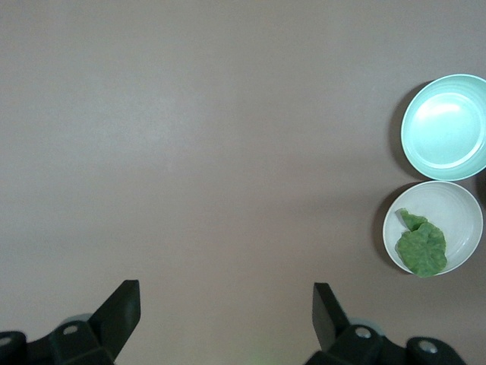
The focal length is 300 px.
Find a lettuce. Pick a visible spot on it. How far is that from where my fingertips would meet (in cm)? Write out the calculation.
Where the fingertips would meet: pixel (226, 297), depth ≈ 16.4 cm
Lettuce: pixel (421, 245), depth ≈ 58.9 cm
Forward = object depth - fingertip depth = 58.9 - 16.4 = 42.5 cm
Right of the fingertips ≈ 36.4 cm
Down from the fingertips ≈ 5.7 cm
Distance = √(forward² + right² + down²) = √(42.5² + 36.4² + 5.7²) = 56.2 cm
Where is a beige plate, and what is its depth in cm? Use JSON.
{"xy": [455, 209], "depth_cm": 59.5}
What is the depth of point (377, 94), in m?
0.56
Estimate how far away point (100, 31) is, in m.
0.55
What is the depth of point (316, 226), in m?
0.61
